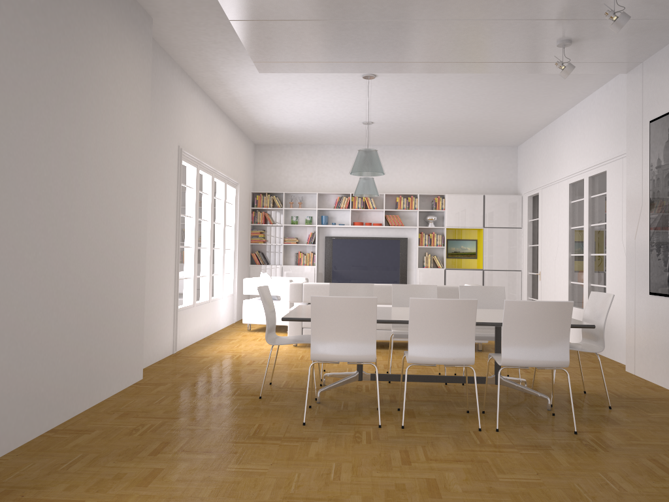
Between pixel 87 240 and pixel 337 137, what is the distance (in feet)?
23.9

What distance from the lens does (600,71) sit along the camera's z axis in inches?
254

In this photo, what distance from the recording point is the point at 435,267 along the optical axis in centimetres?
1165

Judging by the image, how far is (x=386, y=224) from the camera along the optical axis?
11.7 metres

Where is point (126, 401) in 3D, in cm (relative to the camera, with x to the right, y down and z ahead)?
(-169, 132, 470)

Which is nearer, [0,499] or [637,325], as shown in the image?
[0,499]

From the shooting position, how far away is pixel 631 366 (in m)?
6.28

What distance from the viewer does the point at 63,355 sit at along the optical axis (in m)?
4.07

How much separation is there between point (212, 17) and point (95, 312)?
3009 mm

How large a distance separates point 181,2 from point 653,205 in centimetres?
498

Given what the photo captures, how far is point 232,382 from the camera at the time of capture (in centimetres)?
547

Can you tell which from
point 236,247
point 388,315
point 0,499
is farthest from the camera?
point 236,247

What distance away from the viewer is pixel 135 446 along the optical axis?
3619 mm

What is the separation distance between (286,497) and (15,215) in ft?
7.50

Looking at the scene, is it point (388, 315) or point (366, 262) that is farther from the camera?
point (366, 262)

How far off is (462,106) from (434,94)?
80 cm

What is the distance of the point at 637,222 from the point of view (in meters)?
6.21

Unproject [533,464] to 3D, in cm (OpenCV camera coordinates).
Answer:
(118, 133, 342)

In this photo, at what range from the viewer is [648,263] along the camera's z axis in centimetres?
595

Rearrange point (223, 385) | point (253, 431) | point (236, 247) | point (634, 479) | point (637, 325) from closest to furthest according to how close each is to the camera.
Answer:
point (634, 479)
point (253, 431)
point (223, 385)
point (637, 325)
point (236, 247)

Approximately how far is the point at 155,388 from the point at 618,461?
3.71 metres

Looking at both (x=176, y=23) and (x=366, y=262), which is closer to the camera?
(x=176, y=23)

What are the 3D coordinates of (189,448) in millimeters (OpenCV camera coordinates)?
(-896, 1299, 3588)
